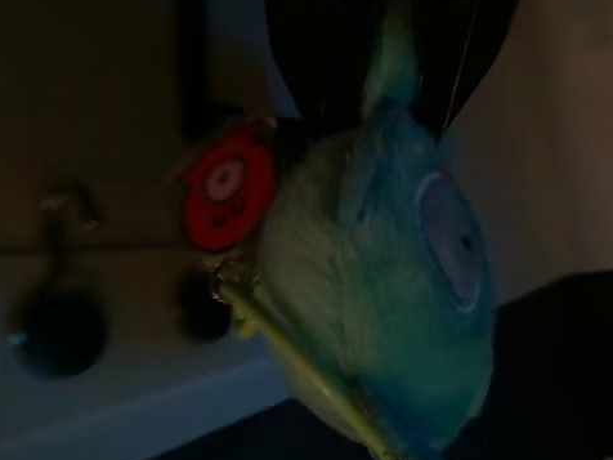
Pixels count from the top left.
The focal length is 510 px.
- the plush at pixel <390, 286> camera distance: 6.5cm
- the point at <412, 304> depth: 6.7cm
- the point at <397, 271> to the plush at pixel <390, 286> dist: 0.2cm
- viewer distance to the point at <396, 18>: 6.9cm
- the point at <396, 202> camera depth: 6.6cm
